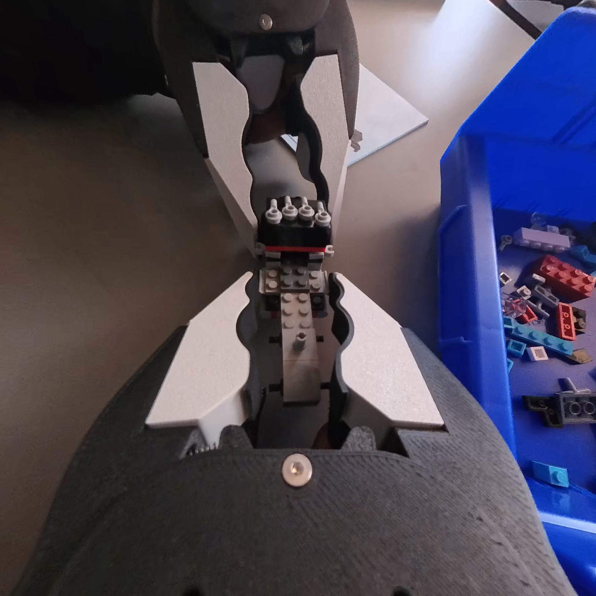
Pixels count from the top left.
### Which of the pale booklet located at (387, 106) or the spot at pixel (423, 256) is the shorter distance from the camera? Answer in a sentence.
Of the pale booklet located at (387, 106) and the spot at pixel (423, 256), the one in front from the camera's view is the spot at pixel (423, 256).

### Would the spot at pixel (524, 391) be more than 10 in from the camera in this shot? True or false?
false

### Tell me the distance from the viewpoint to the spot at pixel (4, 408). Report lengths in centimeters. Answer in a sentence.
From where the picture was taken, the spot at pixel (4, 408) is about 14.4 cm away.

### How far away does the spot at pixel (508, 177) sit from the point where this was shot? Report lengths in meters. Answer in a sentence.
The camera sees the spot at pixel (508, 177) at a depth of 0.177 m.

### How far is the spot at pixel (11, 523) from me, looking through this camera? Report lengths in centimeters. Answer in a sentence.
Seen from the camera, the spot at pixel (11, 523) lies at a depth of 12.6 cm.

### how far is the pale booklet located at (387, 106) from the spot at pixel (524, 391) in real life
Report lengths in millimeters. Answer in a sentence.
The Euclidean distance from the spot at pixel (524, 391) to the pale booklet located at (387, 106) measures 258 mm.

